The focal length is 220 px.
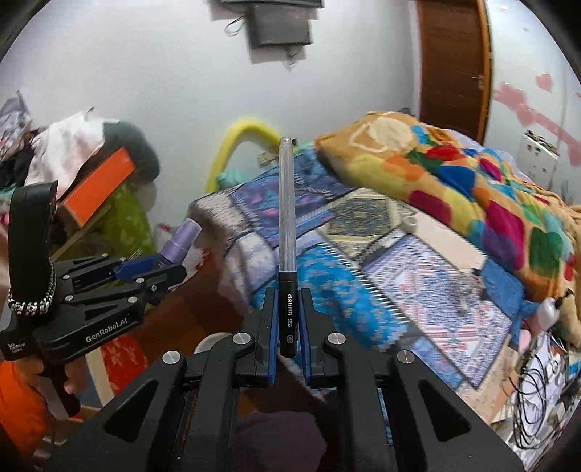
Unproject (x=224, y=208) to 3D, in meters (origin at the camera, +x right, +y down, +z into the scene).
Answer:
(-0.156, -0.086, 0.576)

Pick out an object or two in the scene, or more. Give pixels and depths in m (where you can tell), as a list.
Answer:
- orange box (98,185): 0.461 m
- clear barrel (286,225)

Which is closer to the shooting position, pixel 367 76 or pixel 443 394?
pixel 443 394

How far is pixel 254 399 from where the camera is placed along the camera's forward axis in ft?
2.060

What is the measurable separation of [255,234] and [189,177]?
2.829 ft

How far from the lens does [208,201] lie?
2.021 feet

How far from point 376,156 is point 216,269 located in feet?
2.886

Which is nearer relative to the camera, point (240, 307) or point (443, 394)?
point (443, 394)

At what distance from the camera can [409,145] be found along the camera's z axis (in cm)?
64.3

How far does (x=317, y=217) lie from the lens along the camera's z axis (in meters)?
0.538

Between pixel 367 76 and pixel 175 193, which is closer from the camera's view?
pixel 175 193

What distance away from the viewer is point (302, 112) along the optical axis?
1.352m

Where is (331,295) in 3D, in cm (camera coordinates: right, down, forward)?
(8.6, 9.8, 38.8)

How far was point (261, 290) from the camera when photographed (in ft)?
1.474

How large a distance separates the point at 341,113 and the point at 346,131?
1006 mm

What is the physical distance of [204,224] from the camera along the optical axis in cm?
60.3

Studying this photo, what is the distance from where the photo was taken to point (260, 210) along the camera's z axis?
523 millimetres

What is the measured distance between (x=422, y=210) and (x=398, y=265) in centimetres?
23.5
